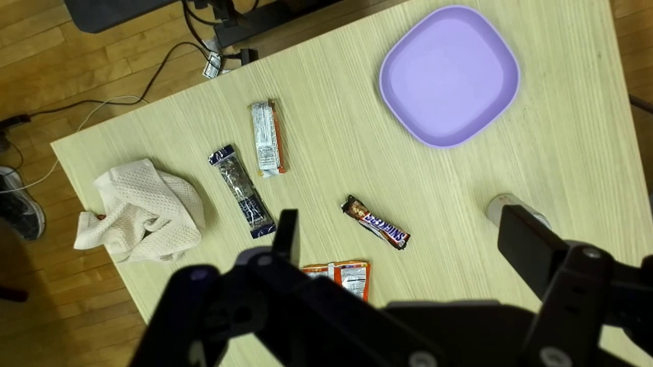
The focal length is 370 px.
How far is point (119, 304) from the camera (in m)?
1.653
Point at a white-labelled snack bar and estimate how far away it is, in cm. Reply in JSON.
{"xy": [266, 137], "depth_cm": 59.2}
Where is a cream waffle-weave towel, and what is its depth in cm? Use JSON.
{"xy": [153, 208], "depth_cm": 59.9}
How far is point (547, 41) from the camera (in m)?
0.558
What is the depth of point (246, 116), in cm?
61.2
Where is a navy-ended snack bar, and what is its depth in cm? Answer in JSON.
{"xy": [242, 191], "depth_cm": 62.4}
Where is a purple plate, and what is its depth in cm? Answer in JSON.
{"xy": [451, 76], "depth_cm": 57.6}
